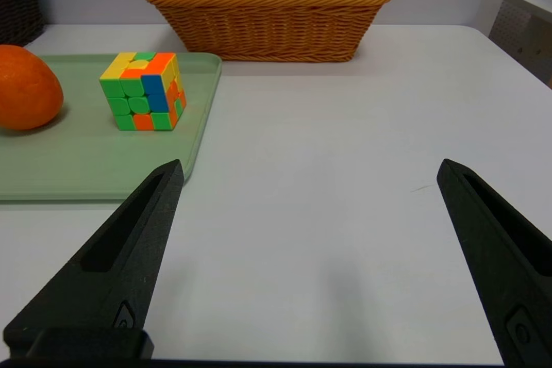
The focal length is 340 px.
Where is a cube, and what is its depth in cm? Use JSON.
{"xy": [141, 77], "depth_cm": 29.0}
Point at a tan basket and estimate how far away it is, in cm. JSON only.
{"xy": [242, 28], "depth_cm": 41.2}
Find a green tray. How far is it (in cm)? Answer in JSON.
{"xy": [77, 160], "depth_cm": 29.5}
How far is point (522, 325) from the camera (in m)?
0.073
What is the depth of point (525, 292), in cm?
7.2
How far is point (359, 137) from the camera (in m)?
0.325
